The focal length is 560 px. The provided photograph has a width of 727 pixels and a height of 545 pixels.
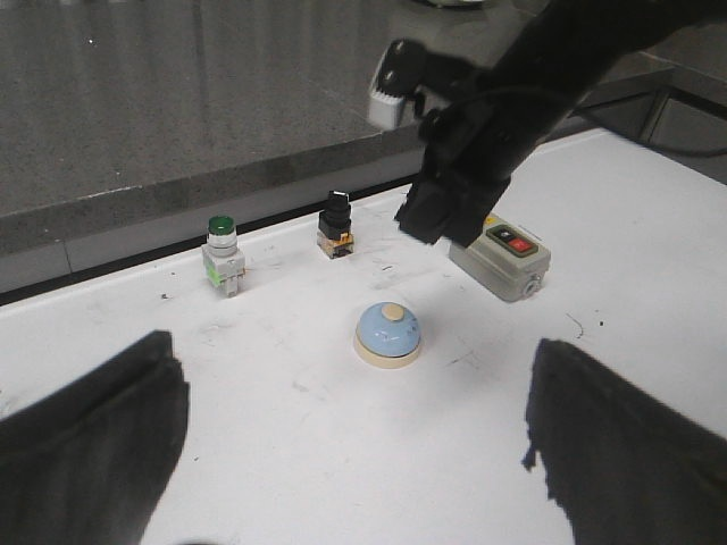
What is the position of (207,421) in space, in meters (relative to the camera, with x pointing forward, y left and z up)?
(0.446, 0.125, -0.139)

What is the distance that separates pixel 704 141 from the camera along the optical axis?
0.995m

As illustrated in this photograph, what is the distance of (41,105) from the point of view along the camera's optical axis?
2.141ft

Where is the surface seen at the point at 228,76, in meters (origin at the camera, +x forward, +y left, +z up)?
(0.780, 0.189, 0.238)

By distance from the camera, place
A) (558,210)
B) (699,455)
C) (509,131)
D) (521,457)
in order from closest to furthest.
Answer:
(699,455) → (509,131) → (521,457) → (558,210)

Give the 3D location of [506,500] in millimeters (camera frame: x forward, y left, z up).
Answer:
(417, -105, -188)

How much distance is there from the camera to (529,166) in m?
0.859

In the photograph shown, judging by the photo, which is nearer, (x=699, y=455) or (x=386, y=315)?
(x=699, y=455)

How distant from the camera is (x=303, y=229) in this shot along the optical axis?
26.24 inches

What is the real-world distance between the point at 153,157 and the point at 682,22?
48.2 cm

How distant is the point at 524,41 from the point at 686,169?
2.345 feet

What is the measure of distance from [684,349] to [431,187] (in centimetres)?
35.7

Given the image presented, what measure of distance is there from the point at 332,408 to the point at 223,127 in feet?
1.173

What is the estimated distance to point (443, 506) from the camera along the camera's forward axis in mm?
407

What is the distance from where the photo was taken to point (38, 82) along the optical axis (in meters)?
0.701

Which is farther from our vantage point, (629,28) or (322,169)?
(322,169)

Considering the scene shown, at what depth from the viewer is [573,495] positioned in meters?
0.089

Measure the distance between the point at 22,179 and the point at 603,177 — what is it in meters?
0.757

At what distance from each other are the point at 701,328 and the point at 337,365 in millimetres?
391

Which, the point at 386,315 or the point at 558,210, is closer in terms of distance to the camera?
the point at 386,315

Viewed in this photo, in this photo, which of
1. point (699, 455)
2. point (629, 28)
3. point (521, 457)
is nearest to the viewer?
point (699, 455)

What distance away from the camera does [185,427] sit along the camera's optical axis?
10.2 centimetres

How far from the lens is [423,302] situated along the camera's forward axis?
0.583m
